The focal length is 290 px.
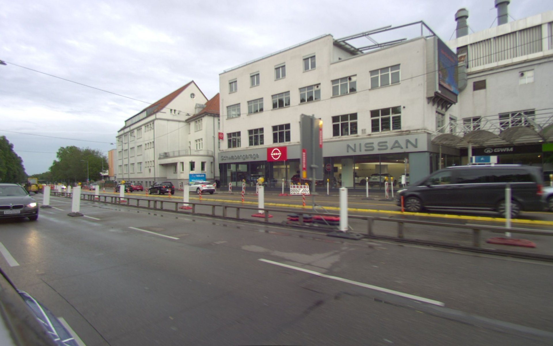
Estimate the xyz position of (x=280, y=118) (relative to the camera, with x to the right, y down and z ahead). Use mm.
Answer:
(1041, -6344, 35399)

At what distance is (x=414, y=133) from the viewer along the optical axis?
2585cm

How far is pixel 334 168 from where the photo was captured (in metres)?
36.1

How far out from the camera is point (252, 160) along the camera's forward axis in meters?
38.2

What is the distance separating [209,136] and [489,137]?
4131 cm

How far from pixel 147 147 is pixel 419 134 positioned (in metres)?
52.9

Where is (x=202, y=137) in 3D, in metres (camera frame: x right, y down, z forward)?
(-13.24, -6.38, 54.46)

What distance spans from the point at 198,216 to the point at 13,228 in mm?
5904

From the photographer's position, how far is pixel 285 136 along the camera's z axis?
39.5 meters

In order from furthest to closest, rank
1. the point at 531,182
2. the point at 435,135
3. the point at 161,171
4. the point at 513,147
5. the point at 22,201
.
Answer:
the point at 161,171, the point at 513,147, the point at 435,135, the point at 22,201, the point at 531,182

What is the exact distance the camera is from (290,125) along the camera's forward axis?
34.4 metres

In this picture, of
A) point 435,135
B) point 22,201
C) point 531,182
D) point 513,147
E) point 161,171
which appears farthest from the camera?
point 161,171

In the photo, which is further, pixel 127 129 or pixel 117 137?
pixel 117 137

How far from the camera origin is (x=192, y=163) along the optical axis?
49.5 metres

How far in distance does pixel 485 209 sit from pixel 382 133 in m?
17.7

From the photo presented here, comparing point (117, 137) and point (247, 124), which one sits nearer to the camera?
point (247, 124)

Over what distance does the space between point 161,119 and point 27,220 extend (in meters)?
48.8

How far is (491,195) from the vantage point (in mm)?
10568

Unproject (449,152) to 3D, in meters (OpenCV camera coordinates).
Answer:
(18.04, -1.89, 29.21)

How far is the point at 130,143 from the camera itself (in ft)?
231

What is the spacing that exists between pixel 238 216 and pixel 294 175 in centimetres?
2772

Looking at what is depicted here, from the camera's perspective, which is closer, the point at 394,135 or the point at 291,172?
the point at 394,135

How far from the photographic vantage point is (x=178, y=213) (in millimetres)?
13371
